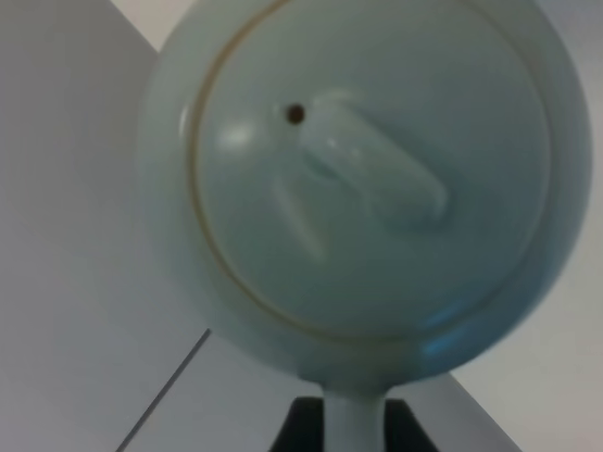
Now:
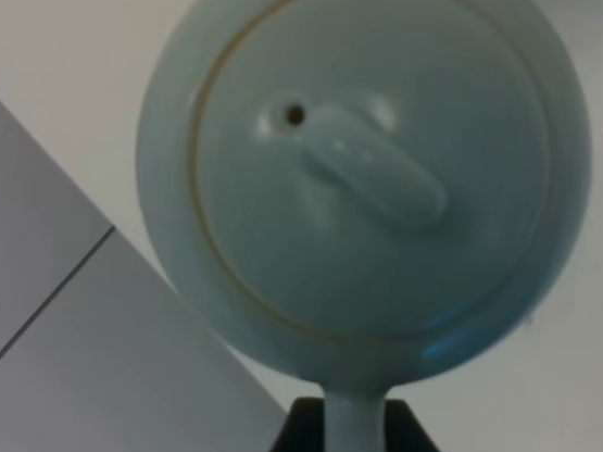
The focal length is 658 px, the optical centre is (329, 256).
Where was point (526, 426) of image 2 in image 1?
out of view
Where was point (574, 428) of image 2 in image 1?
out of view
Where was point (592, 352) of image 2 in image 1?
out of view
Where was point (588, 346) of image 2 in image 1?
out of view
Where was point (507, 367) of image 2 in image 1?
out of view
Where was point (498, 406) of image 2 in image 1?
out of view
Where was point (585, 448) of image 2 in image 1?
out of view
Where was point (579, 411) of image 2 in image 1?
out of view
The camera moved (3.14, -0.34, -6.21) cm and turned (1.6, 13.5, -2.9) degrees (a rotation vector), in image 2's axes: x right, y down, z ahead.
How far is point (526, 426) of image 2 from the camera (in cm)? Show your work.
Match in image 1: out of view, so can't triangulate
Depth ≈ 32.8 cm
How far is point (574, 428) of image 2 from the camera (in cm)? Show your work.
Match in image 1: out of view, so can't triangulate
Depth ≈ 31.9 cm
